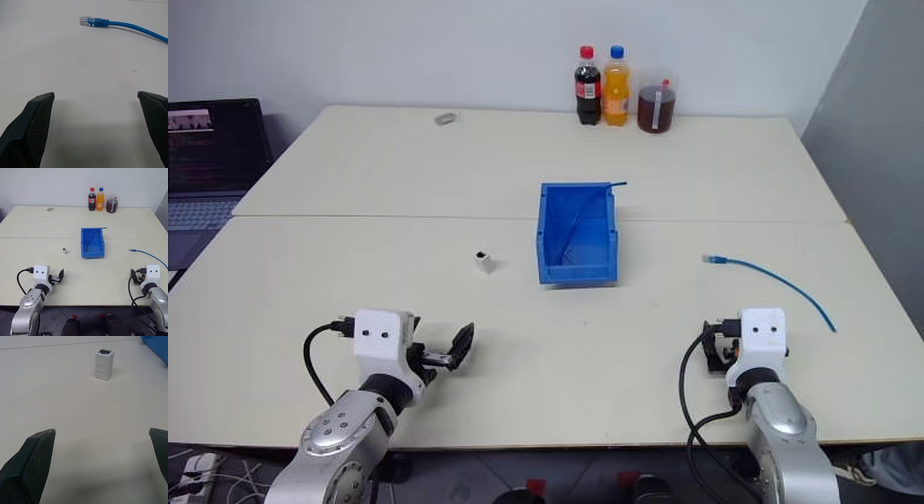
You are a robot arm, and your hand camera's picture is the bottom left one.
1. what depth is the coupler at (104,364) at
7 in
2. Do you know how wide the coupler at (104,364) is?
1 in
